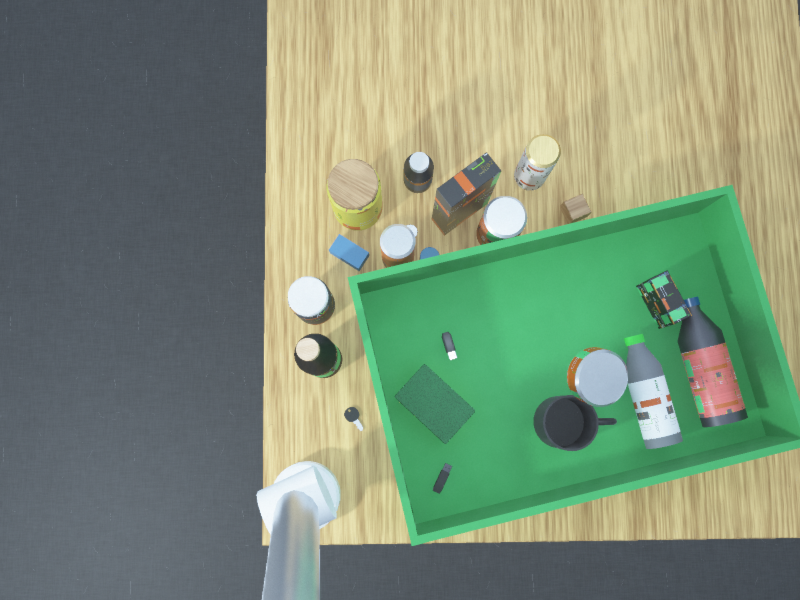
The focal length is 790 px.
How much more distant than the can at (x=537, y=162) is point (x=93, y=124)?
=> 1.03 meters, approximately.
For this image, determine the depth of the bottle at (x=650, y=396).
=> The bottle at (x=650, y=396) sits about 1.21 meters away.
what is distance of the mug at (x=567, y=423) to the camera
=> Close to 1.26 meters.
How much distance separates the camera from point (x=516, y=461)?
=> 1.25 meters, roughly.
